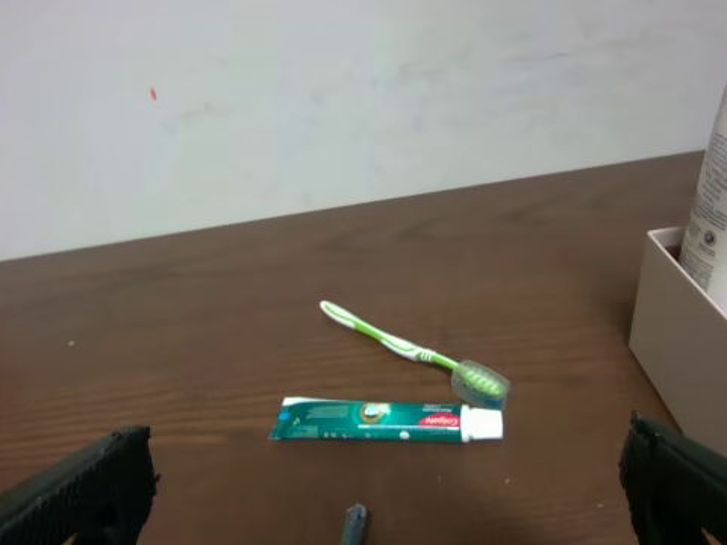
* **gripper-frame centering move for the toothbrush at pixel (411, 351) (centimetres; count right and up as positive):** [+2.4, -13.7]
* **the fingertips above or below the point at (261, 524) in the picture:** above
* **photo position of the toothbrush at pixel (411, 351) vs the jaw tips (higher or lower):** higher
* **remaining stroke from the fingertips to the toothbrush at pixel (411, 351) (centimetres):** 22.6
